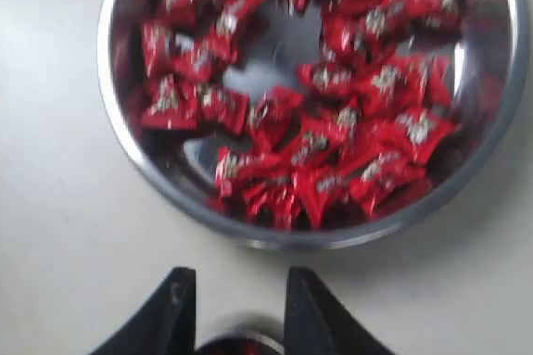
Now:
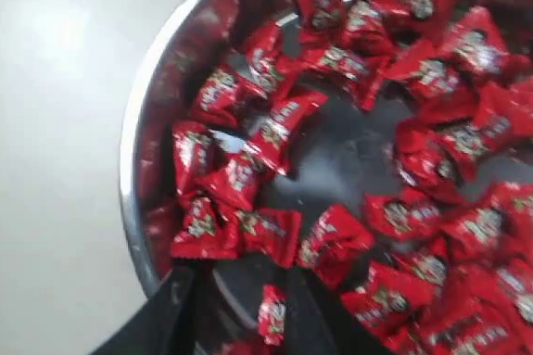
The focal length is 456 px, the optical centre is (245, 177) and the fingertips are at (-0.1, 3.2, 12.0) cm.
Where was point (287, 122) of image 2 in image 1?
[235, 17]
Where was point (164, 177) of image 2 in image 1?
[134, 69]
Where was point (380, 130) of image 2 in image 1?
[310, 24]
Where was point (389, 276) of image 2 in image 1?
[315, 126]
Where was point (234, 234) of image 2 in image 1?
[193, 106]
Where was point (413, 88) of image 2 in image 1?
out of view
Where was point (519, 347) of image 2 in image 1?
[407, 162]
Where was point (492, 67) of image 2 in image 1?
out of view
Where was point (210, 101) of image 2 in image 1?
[172, 3]
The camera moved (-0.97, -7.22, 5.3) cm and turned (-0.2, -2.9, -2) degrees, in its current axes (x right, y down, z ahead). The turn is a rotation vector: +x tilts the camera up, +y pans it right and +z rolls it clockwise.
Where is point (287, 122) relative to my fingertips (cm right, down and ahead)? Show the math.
In image 1: (235, 17)
Lens distortion: small
Without the rotation = (235, 17) rotated by (0.2, 2.9, 2) degrees = (264, 15)
Parallax in y = 15 − 122 = -107 px
Pixels from centre = 15 − 177 = -162 px
Depth = (focal length × move down − pixels from centre × move ahead) ÷ parallax = (456 × (-7.22) − (-162) × 5.3) ÷ (-107) = (-3292.32 − (-858.6)) ÷ (-107) = -2433.72 ÷ (-107) = 22.7 cm
Right of the camera = (x − centre x) × depth ÷ focal length = (287 − 245) × 22.7 ÷ 456 = 2.1 cm
Down from the camera = (y − centre y) × depth ÷ focal length = (122 − 177) × 22.7 ÷ 456 = -2.7 cm
Offset = (right, down, depth) − fingertips = (2.1, -2.7, 22.7) − (-0.1, 3.2, 12.0) = (2.2, -5.9, 10.7) cm
Between the fingers? no
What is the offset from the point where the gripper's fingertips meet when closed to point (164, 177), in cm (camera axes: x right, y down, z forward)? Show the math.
In image 1: (134, 69)
Lens distortion: small
Without the rotation = (134, 69) rotated by (0.2, 2.9, 2) degrees = (162, 65)
Parallax in y = 65 − 177 = -112 px
Pixels from centre = 65 − 177 = -112 px
Depth = (focal length × move down − pixels from centre × move ahead) ÷ parallax = (456 × (-7.22) − (-112) × 5.3) ÷ (-112) = (-3292.32 − (-593.6)) ÷ (-112) = -2698.72 ÷ (-112) = 24.1 cm
Right of the camera = (x − centre x) × depth ÷ focal length = (164 − 245) × 24.1 ÷ 456 = -4.3 cm
Down from the camera = (y − centre y) × depth ÷ focal length = (177 − 177) × 24.1 ÷ 456 = 0.0 cm
Offset = (right, down, depth) − fingertips = (-4.3, 0.0, 24.1) − (-0.1, 3.2, 12.0) = (-4.2, -3.2, 12.1) cm
Between the fingers? no
